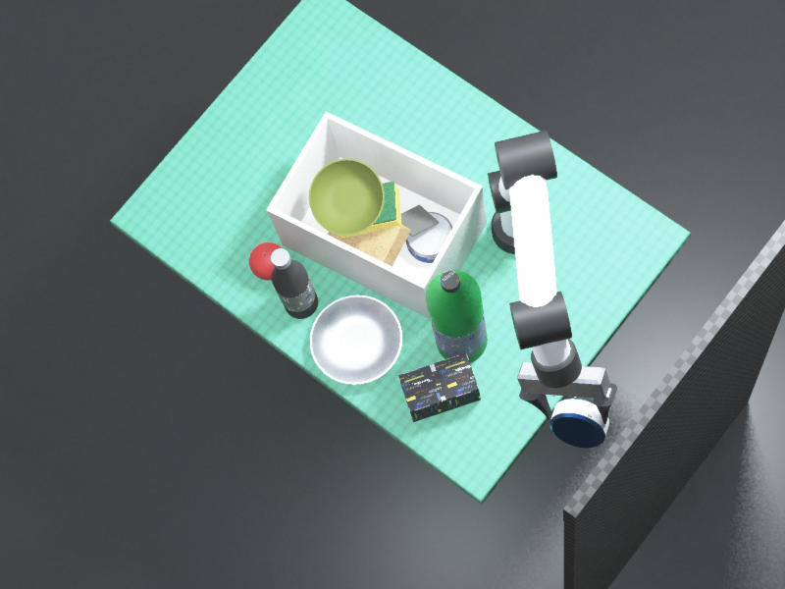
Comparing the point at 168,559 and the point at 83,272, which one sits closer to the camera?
the point at 168,559

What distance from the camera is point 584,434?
251.9cm

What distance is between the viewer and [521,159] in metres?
2.320

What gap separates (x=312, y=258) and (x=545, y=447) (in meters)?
0.834

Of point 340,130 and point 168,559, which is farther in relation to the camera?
point 168,559

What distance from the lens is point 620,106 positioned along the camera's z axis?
12.333 ft

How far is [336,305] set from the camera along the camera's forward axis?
2900mm

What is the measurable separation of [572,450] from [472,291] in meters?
0.973

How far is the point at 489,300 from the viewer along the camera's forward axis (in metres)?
2.901

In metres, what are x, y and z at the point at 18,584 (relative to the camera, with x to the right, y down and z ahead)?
(-0.785, 0.608, 3.543)

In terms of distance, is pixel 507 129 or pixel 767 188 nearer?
pixel 507 129

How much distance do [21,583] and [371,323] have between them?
112.7 cm

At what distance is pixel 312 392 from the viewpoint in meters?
3.616

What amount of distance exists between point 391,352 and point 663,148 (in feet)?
3.664

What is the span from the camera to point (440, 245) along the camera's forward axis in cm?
290.1

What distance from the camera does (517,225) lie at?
2.344 meters

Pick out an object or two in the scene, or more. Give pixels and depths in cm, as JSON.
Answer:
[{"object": "tile", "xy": [418, 220], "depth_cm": 290.7}, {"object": "bottle", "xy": [292, 286], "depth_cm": 278.0}]

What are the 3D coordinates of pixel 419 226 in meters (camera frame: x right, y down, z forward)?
(0.046, -0.117, 2.896)
